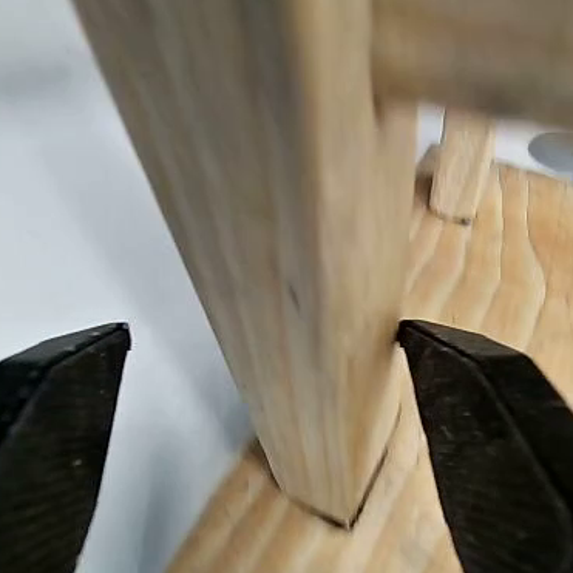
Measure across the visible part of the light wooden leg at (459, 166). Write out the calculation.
Physical size ~ 2.2 cm
Edge pixels: (439, 163), (489, 172)
Size in the image = sqrt((489 - 439)**2 + (172 - 163)**2) = 51 px
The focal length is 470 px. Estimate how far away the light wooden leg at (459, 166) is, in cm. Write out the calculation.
Depth = focal length * physical size / size in the image = 470 * 2.2 / 51 = 20.3 cm
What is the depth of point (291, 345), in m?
0.075
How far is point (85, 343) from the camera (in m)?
0.083
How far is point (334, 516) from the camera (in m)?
0.122
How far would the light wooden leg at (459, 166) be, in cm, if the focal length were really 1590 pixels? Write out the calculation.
Depth = focal length * physical size / size in the image = 1590 * 2.2 / 51 = 68.6 cm
